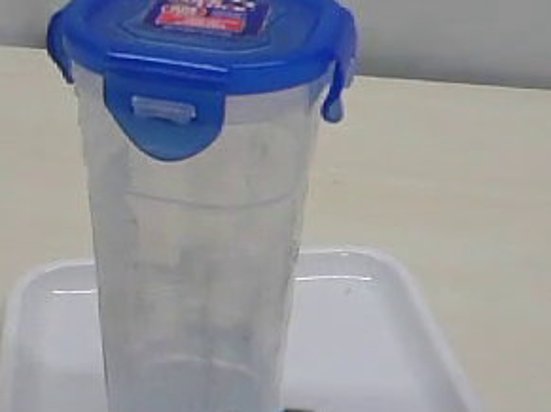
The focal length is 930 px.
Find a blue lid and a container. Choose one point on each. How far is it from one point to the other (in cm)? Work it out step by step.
Blue lid: pixel (178, 38), depth ~ 26.2 cm
Container: pixel (209, 74), depth ~ 24.8 cm
Gap across the image ~ 1.5 cm
Depth gap = 26.2 - 24.8 = 1.4 cm
Distance = sqrt(gap across the image**2 + depth gap**2) = sqrt(1.5**2 + 1.4**2) = 2.1 cm
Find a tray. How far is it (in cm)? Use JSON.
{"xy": [372, 363], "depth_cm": 42.5}
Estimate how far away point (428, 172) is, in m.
0.581
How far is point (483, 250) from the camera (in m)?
0.507
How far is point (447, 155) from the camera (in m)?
0.602
